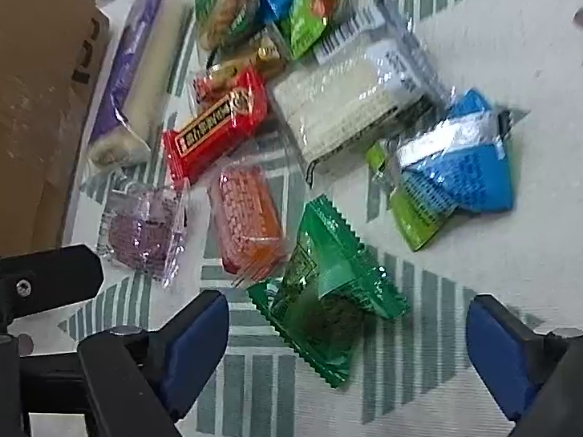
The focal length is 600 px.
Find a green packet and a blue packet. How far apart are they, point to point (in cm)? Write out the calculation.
Green packet: pixel (329, 289), depth: about 20.4 cm
Blue packet: pixel (457, 161), depth: about 21.5 cm
Gap in the image plane: about 6.4 cm
Depth gap = 21.5 - 20.4 = 1.1 cm
Total distance = sqrt(gap in the image plane^2 + depth gap^2) = sqrt(6.4^2 + 1.1^2) = 6.5 cm
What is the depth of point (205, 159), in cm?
28.9
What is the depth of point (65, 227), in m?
0.323
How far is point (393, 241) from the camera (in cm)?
23.8
